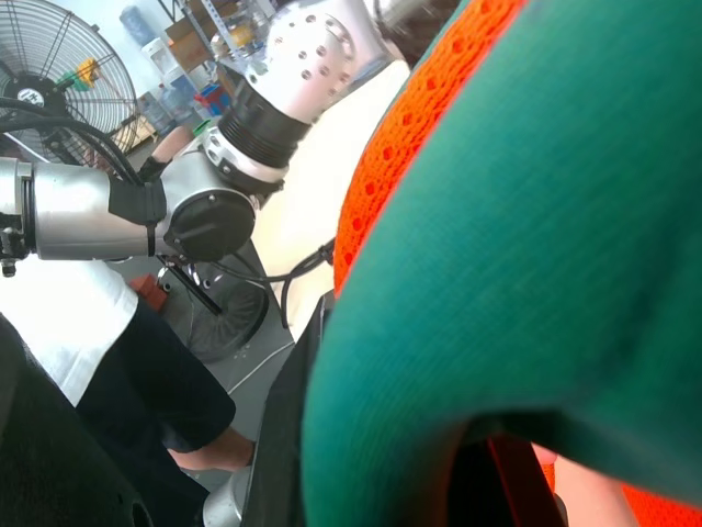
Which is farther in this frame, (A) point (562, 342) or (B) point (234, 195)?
(B) point (234, 195)

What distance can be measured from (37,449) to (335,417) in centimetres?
20.6

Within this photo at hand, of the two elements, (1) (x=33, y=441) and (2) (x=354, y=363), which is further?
(1) (x=33, y=441)

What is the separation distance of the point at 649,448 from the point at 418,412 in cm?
3.2

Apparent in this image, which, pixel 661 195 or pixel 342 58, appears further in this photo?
pixel 342 58

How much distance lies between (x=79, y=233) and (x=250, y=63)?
157mm

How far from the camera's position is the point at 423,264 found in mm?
50

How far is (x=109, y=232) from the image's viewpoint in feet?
0.943

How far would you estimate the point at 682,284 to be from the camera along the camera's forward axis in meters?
0.048

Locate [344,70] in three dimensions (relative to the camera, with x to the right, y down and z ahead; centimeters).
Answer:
(0.0, -11.8, 26.5)

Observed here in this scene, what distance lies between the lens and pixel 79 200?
278 millimetres

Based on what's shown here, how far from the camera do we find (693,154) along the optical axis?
0.043 m

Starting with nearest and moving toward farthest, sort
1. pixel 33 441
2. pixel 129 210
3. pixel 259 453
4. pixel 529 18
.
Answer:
pixel 529 18 < pixel 259 453 < pixel 33 441 < pixel 129 210

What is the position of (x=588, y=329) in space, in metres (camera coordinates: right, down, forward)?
(0.028, 0.008, 0.049)

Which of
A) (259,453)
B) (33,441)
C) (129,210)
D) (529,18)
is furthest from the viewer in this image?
(129,210)

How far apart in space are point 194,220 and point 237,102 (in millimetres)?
84

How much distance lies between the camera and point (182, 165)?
0.303 meters

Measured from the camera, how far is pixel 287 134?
29.0 centimetres

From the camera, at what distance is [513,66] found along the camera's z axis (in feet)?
0.146

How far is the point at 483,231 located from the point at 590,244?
1.1cm

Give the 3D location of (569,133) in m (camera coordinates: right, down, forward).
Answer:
(0.023, -0.013, 0.044)

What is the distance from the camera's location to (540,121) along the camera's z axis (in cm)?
4.5

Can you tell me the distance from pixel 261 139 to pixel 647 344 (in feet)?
0.892
